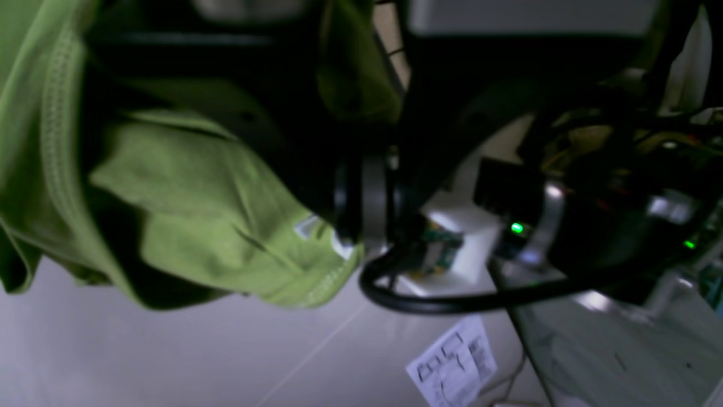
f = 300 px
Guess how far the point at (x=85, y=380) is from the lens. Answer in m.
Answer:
Approximately 0.214 metres
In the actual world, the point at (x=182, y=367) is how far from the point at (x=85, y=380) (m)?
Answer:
Approximately 0.063 metres
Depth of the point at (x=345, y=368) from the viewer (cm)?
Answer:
Approximately 35.1 centimetres
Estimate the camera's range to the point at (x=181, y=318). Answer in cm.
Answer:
Approximately 23.2 centimetres
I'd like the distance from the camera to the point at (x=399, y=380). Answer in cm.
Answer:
Approximately 42.1 centimetres
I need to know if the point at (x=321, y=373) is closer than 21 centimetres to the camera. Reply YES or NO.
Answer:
NO
